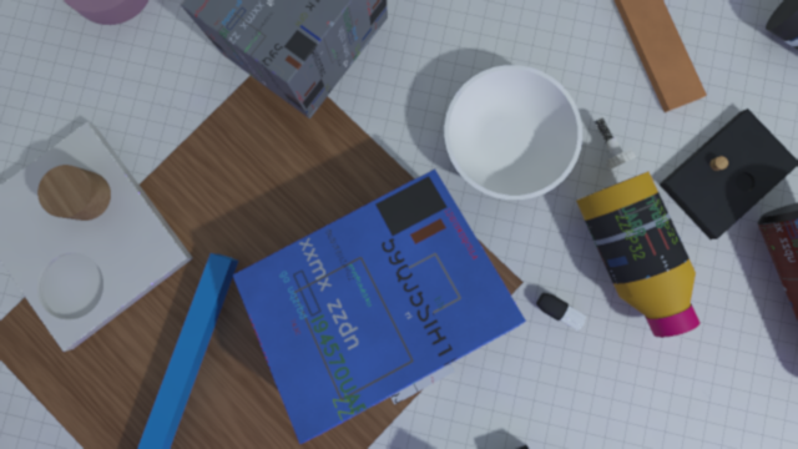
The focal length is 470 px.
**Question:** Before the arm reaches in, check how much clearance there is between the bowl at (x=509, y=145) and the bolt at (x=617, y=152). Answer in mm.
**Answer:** 24 mm

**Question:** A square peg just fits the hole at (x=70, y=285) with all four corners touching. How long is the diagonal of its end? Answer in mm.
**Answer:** 48 mm

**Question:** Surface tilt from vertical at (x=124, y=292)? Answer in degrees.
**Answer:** 90 deg

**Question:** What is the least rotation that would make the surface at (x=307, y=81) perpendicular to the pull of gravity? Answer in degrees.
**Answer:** 90 deg

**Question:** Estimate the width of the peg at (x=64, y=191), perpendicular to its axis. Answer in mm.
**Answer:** 36 mm

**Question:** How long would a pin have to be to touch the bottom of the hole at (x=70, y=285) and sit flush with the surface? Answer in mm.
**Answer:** 6 mm

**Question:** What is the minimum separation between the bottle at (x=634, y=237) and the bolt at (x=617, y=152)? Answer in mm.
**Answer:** 11 mm

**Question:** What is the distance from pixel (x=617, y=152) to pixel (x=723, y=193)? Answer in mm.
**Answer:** 83 mm

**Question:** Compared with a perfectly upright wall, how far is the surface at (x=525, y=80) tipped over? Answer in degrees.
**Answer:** 25 deg

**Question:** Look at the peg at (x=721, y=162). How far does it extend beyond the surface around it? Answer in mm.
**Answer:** 6 mm

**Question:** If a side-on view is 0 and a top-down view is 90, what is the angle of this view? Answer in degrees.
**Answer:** 85 deg

